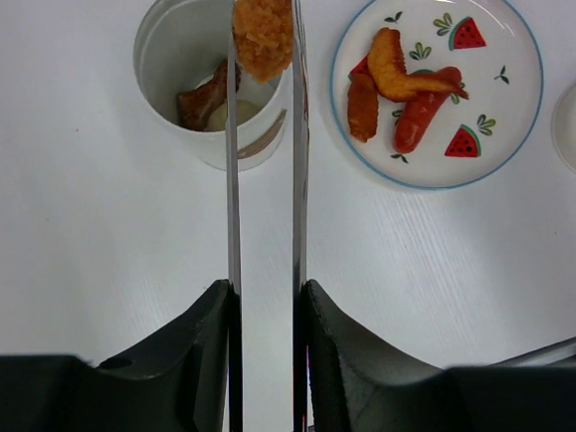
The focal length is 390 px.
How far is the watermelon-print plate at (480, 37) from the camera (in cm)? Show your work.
Actual size ≈ 20.9 cm
Edges: (330, 94), (541, 94)
Size in pixels = 541 - 330 = 211 px
Depth = focal length × actual size / size in pixels = 390 × 20.9 / 211 = 38.6 cm
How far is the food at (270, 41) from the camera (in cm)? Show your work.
Actual size ≈ 2.1 cm
Edges: (235, 41), (291, 41)
Size in pixels = 291 - 235 = 56 px
Depth = focal length × actual size / size in pixels = 390 × 2.1 / 56 = 14.6 cm
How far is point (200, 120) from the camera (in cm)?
38.1
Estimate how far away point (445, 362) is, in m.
0.402
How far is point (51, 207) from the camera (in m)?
0.414
